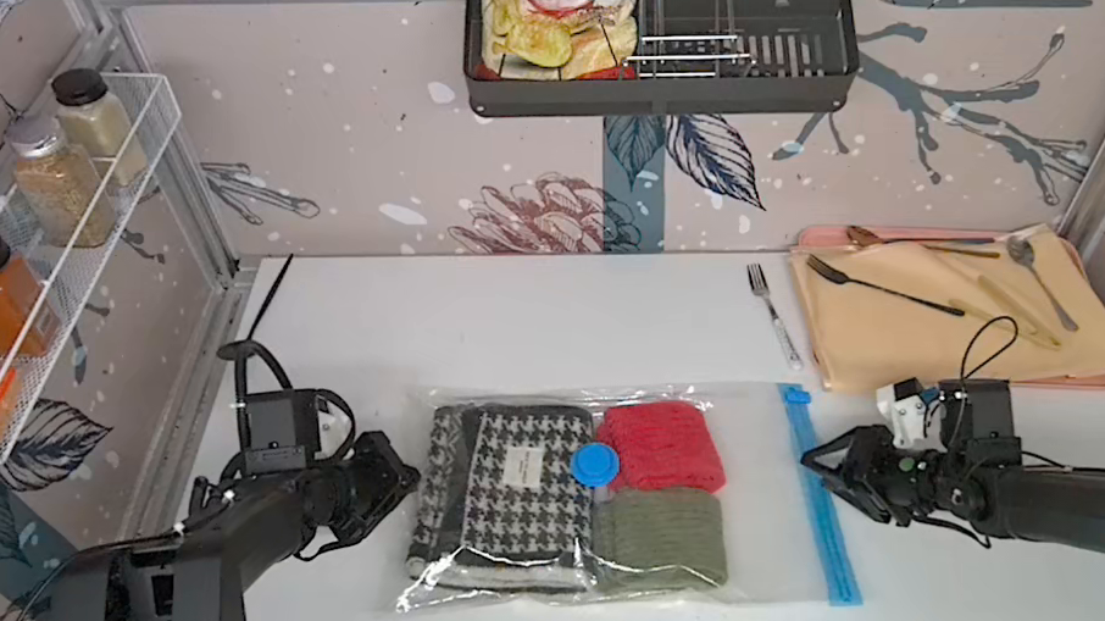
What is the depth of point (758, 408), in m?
1.057
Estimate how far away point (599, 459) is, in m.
0.968
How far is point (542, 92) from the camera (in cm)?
91.1
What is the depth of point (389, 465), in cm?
85.3
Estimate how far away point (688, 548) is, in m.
0.913
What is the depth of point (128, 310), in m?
1.074
